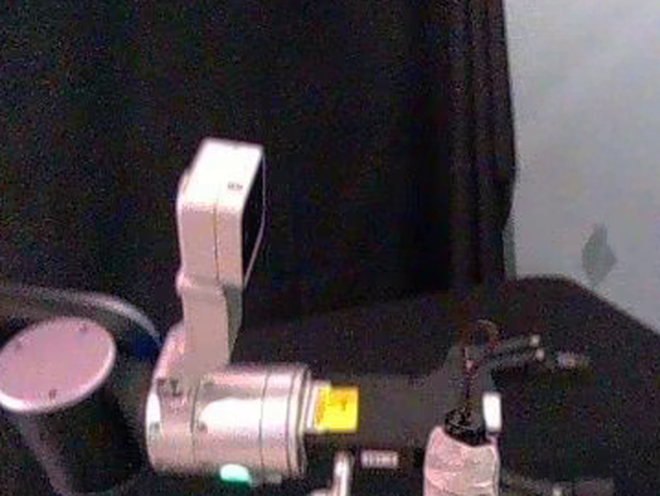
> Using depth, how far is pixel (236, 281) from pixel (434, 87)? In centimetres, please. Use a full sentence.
The direct distance between pixel (236, 281) and pixel (434, 87) works out to 70.6 centimetres.
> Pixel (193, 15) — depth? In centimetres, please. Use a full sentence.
The distance between the lens and pixel (193, 15) is 83.2 centimetres.
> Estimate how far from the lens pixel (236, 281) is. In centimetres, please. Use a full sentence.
The estimated depth of pixel (236, 281) from the camera is 28.3 centimetres.
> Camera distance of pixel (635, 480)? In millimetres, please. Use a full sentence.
Pixel (635, 480) sits 482 millimetres from the camera.
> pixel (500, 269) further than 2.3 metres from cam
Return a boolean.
False
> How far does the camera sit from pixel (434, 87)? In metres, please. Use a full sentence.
Seen from the camera, pixel (434, 87) lies at a depth of 0.932 metres.
